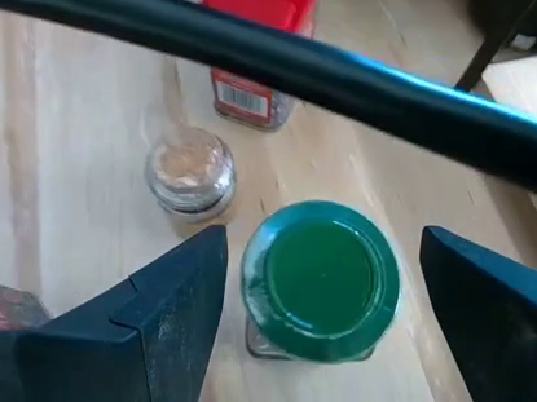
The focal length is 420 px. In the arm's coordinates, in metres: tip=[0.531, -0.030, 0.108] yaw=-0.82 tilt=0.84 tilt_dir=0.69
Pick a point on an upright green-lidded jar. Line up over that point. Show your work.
Upright green-lidded jar: pixel (318, 278)
Spot straight below the gripper: (320, 253)
Offset right in the image ~ 0.000 m
Offset up in the image ~ -0.006 m
Image right, in the arm's axes = (cos(yaw), sin(yaw)) = (cos(-0.82), sin(-0.82)) = (0.682, -0.731)
Image up, in the arm's axes = (-sin(yaw), cos(yaw)) = (0.731, 0.682)
Move = offset right * image right + offset up * image up = 0.000 * (0.682, -0.731) + (-0.006) * (0.731, 0.682) = (-0.004, -0.004) m
New position = tip + move = (0.531, -0.030) + (-0.004, -0.004) = (0.527, -0.034) m
Length of the move = sqrt((-0.004)**2 + (-0.004)**2) = 0.006 m
Lined up to begin with (within 0.02 m)? 0.006 < 0.02, so yes
